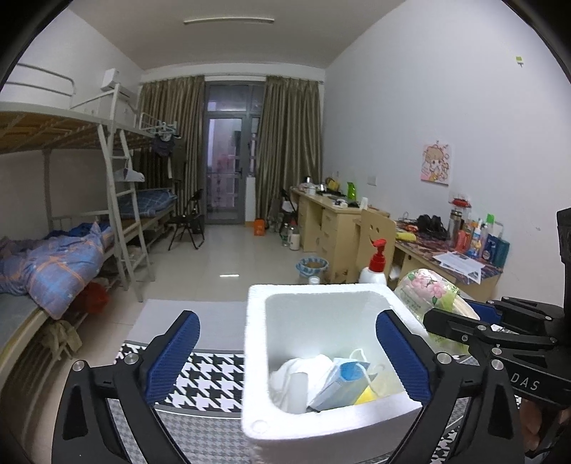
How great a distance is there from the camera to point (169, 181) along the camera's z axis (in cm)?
301.7

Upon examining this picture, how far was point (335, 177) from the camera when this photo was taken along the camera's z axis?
300.5 centimetres

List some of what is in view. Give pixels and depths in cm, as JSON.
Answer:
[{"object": "blue-and-white packet", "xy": [344, 382], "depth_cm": 17.5}, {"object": "white foam box", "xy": [258, 321], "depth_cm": 18.4}, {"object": "pale translucent tube", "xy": [298, 391], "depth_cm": 21.4}, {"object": "white cloth", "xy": [303, 368], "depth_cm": 25.4}]

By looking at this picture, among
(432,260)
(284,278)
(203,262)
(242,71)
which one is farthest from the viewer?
(242,71)

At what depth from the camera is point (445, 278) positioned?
2.251ft

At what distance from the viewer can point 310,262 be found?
1.85m

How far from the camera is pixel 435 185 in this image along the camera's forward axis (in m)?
1.28

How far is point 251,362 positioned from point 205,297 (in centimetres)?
169.4

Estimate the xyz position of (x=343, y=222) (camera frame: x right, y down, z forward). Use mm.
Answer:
(453, -215, 1730)

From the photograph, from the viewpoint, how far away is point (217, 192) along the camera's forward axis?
139.49 inches

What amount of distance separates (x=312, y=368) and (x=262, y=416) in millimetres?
173

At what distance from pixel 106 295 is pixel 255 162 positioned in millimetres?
2988

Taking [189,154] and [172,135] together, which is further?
[189,154]

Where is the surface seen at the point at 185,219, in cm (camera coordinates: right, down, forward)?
(-134.2, -38.2, 265.1)

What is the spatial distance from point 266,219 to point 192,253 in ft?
4.82

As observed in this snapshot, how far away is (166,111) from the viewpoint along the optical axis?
8.804ft

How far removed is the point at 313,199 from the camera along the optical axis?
87.62 inches

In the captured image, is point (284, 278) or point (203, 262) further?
point (203, 262)
